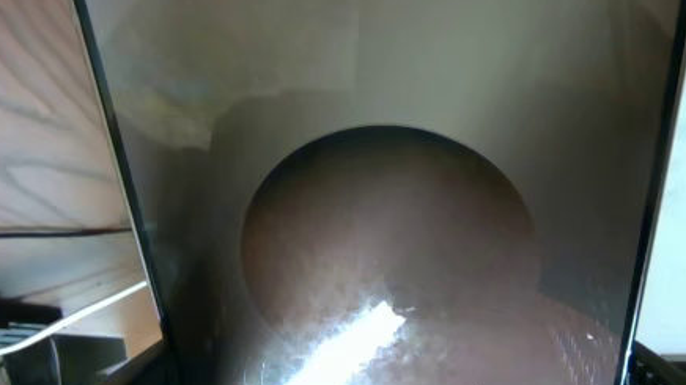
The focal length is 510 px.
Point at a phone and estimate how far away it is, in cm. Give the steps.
Position in the image: (386, 69)
Edges: (125, 187), (660, 187)
Size in pixels = 660 - 125 = 535 px
Actual size: about 7.9 cm
Depth = focal length * actual size / size in pixels = 510 * 7.9 / 535 = 7.5 cm
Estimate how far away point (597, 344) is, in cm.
8.4
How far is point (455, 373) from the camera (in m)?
0.087
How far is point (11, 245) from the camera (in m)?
0.408
